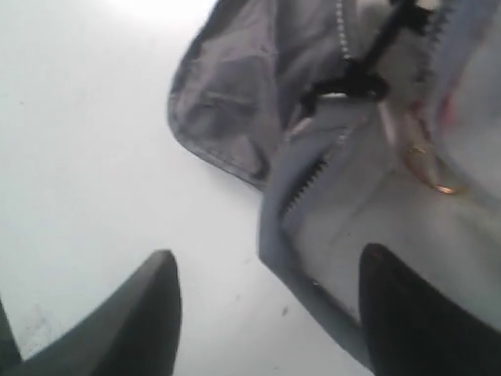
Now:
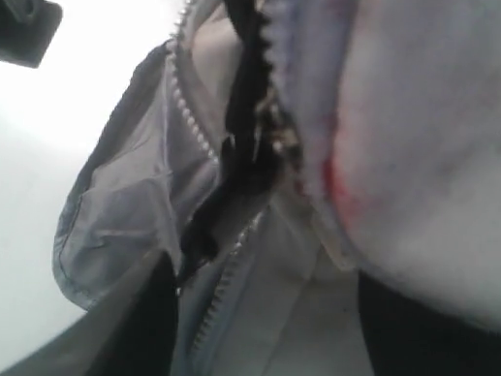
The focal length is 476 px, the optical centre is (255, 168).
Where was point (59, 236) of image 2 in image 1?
[172, 93]
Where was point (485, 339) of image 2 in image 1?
on the gripper
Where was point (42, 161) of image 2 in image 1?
[161, 25]
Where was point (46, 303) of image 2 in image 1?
[158, 146]
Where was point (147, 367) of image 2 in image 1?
on the gripper
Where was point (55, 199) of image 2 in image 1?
[172, 61]
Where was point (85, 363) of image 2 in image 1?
on the gripper
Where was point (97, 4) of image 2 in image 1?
out of view
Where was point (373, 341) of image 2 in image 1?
on the gripper
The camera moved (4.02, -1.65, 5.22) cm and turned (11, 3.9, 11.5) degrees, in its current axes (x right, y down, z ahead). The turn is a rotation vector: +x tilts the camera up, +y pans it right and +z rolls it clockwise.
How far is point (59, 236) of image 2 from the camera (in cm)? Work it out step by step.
In image 1: (172, 93)
Lens distortion: small
Corrected for the turn = (172, 93) rotated by (-11, -3.9, -11.5) degrees = (135, 205)
Disparity in x = 135 − 59 = 76 px
Pixels from centre = 135 − 255 = -120 px
Depth = (focal length × move right − pixels from centre × move ahead) / disparity = (476 × 4.02 − (-120) × 5.22) / 76 = (1913.52 − (-626.4)) / 76 = 2539.92 / 76 = 33.4 cm
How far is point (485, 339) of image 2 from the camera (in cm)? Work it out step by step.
In image 1: it moves with the camera, so can't triangulate
Depth by eye ≈ 7.4 cm
